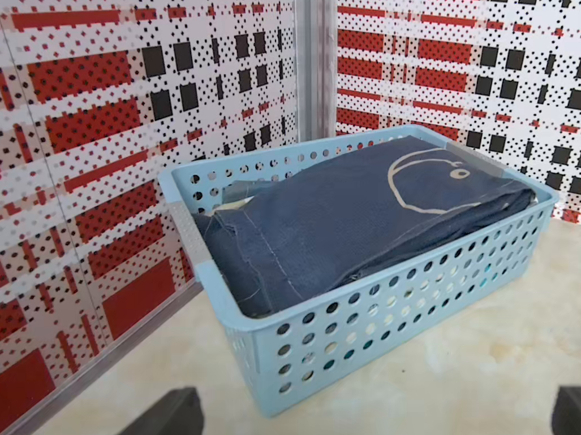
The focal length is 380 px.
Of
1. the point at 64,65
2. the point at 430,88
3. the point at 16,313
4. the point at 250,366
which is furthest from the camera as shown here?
the point at 430,88

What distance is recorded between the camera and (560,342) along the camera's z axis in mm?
271

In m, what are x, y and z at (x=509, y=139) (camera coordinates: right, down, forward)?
(0.282, -0.094, 0.441)

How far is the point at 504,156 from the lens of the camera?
45.4 cm

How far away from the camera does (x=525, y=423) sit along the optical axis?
0.225 meters

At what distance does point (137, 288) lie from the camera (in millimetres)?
387

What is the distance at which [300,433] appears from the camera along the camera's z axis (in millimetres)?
243

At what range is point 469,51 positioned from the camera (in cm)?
42.3

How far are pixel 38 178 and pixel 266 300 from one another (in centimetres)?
17.2

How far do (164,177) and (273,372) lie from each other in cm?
18.7

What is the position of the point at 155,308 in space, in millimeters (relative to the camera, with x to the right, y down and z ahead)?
(-122, 80, 410)

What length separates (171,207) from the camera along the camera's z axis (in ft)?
0.995

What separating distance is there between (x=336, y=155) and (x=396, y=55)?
17.1 cm

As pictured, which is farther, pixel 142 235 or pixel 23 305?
pixel 142 235

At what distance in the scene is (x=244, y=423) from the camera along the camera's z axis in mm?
253

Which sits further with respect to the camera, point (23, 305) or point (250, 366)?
point (23, 305)

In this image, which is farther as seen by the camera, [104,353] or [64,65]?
[104,353]

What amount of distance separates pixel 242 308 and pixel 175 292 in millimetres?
191

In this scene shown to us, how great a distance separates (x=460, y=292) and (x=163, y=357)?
0.735 ft

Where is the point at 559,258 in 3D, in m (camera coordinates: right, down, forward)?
(0.281, 0.042, 0.353)

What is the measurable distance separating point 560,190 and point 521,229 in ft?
0.726

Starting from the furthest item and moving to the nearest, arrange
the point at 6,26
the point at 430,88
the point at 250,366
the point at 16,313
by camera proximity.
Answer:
the point at 430,88 > the point at 16,313 > the point at 6,26 > the point at 250,366

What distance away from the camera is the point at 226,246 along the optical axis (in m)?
0.301
